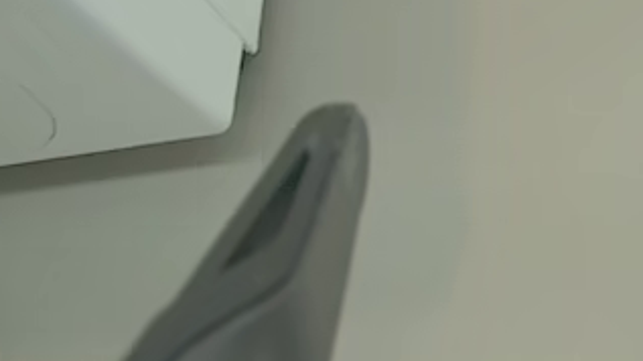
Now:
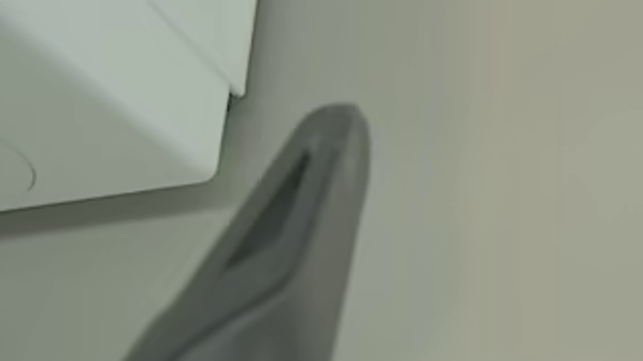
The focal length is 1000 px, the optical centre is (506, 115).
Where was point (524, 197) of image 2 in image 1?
[529, 152]
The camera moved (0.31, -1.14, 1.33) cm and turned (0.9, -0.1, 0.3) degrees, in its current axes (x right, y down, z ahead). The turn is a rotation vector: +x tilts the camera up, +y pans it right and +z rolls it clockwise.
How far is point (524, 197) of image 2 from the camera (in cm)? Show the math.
In image 1: (529, 152)
Lens distortion: small
Corrected for the turn = (529, 152) rotated by (-0.9, 0.1, -0.3) degrees = (531, 168)
Shift in y = 168 - 197 = -29 px
Pixels from centre = 168 - 115 = 53 px
Depth = (focal length × move down - pixels from centre × move ahead) / shift = (1000 × (-1.14) - 53 × 1.33) / (-29) = (-1140 - 70.49) / (-29) = -1210.49 / (-29) = 41.7 cm
